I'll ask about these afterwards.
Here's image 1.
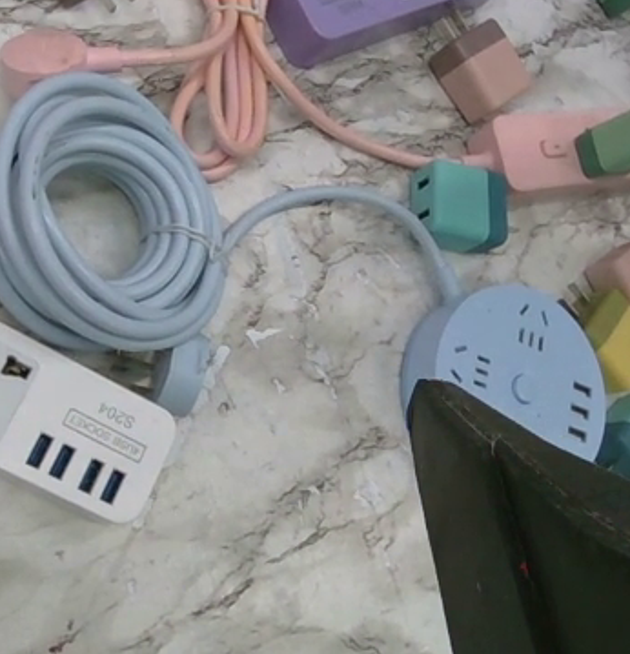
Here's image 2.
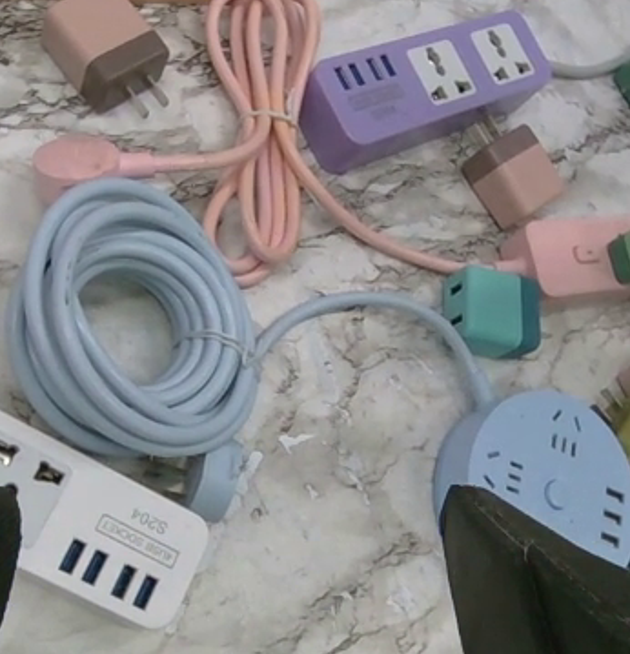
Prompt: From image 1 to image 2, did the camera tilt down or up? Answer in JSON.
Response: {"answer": "up"}

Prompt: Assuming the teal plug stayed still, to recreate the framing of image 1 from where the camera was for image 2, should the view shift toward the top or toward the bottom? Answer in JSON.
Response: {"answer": "toward the bottom"}

